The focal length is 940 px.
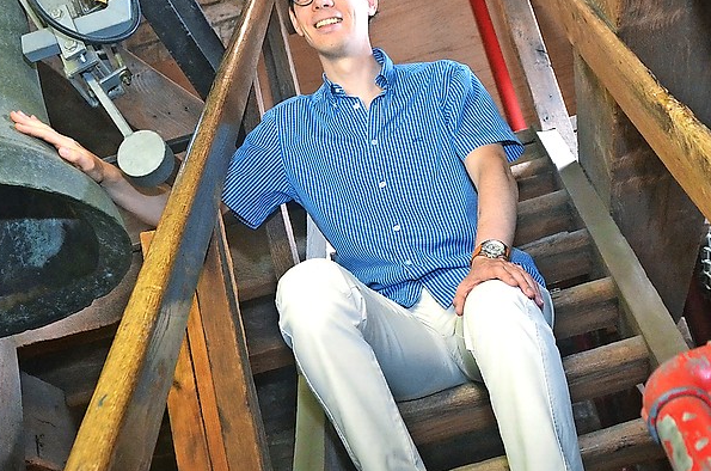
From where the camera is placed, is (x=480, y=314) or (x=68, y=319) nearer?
(x=480, y=314)

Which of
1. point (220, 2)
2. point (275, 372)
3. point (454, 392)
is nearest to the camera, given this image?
point (454, 392)

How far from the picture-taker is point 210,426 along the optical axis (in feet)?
6.72

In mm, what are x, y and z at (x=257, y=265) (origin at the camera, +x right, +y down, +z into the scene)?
(-318, 95, 3122)

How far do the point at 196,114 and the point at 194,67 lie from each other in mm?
255

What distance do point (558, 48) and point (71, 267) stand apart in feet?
10.7

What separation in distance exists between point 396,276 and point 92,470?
1.33m

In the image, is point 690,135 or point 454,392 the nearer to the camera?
point 690,135

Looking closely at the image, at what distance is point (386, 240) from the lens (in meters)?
2.50

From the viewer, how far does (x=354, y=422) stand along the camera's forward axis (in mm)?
2042

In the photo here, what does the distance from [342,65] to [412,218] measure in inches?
24.5

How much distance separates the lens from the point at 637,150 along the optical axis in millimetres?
2612

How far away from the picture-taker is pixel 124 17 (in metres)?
2.23

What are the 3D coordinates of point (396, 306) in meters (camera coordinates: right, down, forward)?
(0.10, 0.17, 2.29)

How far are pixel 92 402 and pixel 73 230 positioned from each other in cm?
101

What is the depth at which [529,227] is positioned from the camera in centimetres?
298

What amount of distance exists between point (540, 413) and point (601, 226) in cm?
96

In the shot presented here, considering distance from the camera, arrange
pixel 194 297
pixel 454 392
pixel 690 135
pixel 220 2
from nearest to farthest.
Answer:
pixel 690 135 → pixel 194 297 → pixel 454 392 → pixel 220 2

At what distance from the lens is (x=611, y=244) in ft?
8.78

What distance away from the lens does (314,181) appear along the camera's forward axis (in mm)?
2668

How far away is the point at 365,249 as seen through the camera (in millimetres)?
2517

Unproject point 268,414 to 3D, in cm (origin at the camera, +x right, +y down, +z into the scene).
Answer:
(-30, 61, 333)

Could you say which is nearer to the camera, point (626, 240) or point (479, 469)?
point (479, 469)
